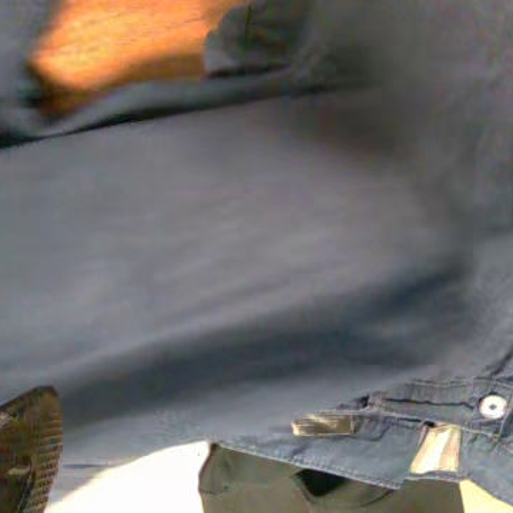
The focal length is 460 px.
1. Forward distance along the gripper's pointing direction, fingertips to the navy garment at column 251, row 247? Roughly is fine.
0.18 m.
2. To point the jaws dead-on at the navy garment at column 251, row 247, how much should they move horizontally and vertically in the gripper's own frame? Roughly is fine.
Left by 0.02 m; down by 0.04 m.
